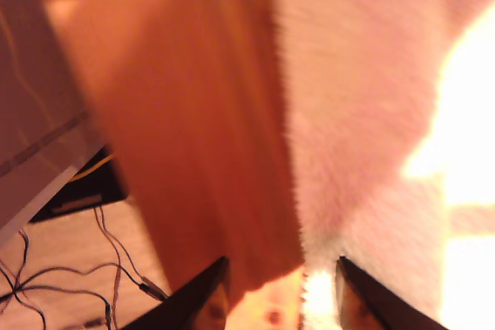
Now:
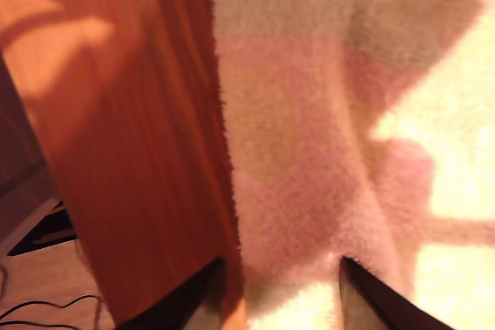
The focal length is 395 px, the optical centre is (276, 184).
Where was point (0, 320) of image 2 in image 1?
[23, 286]
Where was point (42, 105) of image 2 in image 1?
[83, 31]
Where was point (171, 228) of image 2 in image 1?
[222, 173]
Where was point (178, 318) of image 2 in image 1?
on the gripper
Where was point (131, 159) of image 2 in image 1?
[180, 94]
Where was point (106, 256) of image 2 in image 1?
[153, 203]
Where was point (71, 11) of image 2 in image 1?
out of view
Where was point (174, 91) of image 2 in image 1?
[230, 14]
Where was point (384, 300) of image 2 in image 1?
on the gripper
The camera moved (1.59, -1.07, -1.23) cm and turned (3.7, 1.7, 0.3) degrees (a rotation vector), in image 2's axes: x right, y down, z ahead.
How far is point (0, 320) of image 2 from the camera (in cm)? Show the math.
Match in image 1: (23, 286)
Lens distortion: small
Corrected for the turn = (23, 286) rotated by (-3.7, -1.7, -0.3) degrees = (2, 317)
Disparity in y = 317 - 320 = -3 px, too small to triangulate
Depth by eye: about 98.4 cm
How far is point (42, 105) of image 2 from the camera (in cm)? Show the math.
Match in image 1: (83, 31)
Lens distortion: small
Corrected for the turn = (83, 31) rotated by (-3.7, -1.7, -0.3) degrees = (72, 59)
Disparity in y = 59 - 105 = -46 px
Pixels from centre = 59 - 184 = -125 px
Depth = (focal length * move down - pixels from centre * move ahead) / disparity = (395 * (-1.07) - (-125) * (-1.23)) / (-46) = (-422.65 - 153.75) / (-46) = -576.4 / (-46) = 12.5 cm
